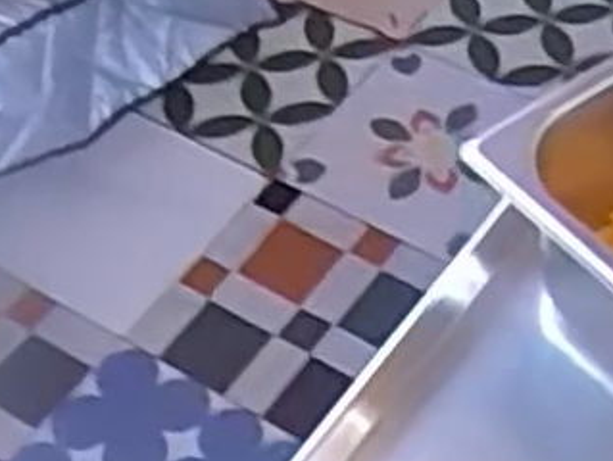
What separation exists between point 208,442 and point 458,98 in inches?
26.06

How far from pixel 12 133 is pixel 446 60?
0.689 m

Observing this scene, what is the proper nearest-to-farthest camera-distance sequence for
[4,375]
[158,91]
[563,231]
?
[563,231] < [4,375] < [158,91]

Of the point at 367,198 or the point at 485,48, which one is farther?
the point at 485,48

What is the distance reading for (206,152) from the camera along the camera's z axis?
1.956 m

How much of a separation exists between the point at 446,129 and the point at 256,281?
37.0 centimetres

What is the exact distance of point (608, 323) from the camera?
2.129 ft

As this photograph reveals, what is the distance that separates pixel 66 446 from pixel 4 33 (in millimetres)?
503

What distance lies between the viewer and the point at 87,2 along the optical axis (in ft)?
6.367

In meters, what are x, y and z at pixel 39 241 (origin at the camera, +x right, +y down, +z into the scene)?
(-0.360, 0.014, 1.889)

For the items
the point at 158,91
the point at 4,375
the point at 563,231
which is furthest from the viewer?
the point at 158,91

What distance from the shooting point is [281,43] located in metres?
2.106

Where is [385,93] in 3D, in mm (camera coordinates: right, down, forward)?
(116, -202, 2035)

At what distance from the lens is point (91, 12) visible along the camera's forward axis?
194.8cm

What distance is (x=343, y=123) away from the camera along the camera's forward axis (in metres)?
1.997

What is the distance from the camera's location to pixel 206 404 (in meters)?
1.679

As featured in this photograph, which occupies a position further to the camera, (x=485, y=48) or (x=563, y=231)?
(x=485, y=48)

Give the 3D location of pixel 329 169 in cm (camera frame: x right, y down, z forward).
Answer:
(3.2, -8.4, 191.3)

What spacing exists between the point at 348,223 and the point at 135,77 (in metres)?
0.376

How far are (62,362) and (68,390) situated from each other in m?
0.055

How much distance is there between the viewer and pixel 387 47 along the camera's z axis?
2.080 m

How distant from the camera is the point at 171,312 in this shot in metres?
1.779
